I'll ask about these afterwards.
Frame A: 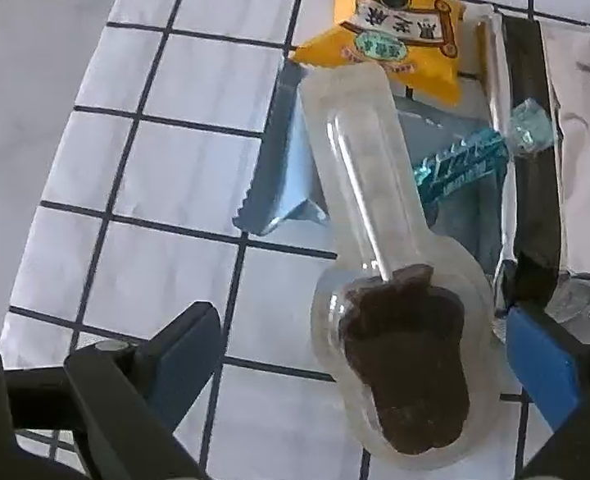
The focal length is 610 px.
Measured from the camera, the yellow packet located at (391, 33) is 194 mm away.
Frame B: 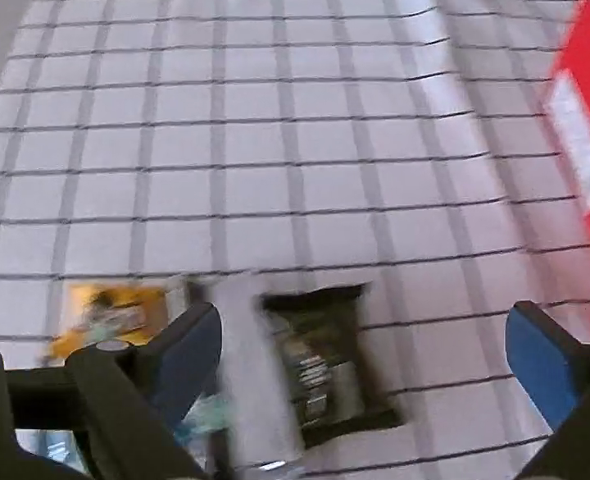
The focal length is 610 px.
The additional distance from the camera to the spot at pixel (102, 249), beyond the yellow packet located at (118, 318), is 46 mm.
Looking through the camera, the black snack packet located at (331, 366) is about 280 mm away.
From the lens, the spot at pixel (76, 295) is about 306 mm away.
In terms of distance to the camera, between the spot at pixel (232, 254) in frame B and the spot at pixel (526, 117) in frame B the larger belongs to the spot at pixel (526, 117) in frame B.
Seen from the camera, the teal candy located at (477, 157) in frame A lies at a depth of 173 mm.
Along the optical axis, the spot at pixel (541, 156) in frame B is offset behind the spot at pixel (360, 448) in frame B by 106 mm.
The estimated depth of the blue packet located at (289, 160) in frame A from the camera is 180 mm.
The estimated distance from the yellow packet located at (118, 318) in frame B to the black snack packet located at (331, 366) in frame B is 107 mm.
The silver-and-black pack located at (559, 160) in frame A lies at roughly 179 mm from the camera.
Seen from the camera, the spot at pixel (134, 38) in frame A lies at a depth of 222 mm.
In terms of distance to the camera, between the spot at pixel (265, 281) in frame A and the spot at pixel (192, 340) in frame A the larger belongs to the spot at pixel (265, 281) in frame A.
